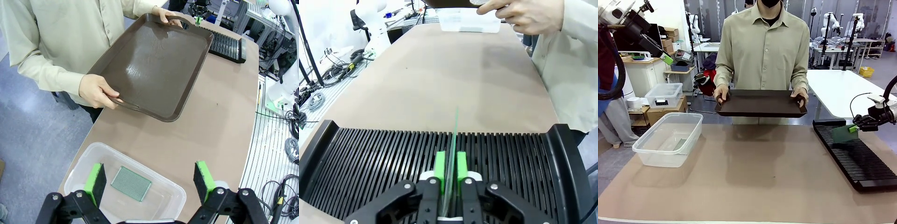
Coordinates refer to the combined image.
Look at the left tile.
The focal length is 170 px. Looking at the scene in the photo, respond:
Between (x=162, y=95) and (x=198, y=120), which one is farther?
(x=198, y=120)

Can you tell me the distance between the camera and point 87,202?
0.310 ft

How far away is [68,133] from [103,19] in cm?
128.7

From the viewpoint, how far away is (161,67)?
0.500 m

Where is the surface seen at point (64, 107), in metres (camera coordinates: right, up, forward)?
(-0.881, 0.075, 1.602)

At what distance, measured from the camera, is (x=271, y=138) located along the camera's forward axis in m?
0.742

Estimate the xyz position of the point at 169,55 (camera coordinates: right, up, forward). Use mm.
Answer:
(62, 190, 518)

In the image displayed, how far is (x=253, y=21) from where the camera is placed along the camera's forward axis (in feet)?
5.352

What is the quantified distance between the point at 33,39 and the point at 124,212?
629 mm

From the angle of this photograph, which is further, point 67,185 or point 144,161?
point 144,161

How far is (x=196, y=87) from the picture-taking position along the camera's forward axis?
69.1 cm

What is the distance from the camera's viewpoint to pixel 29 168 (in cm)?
132.2

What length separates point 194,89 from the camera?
68.7cm

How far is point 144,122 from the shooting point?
62.3 centimetres

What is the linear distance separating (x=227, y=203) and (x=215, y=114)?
59.3 centimetres

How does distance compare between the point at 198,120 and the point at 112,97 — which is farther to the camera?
the point at 198,120

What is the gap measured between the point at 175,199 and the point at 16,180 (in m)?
1.692
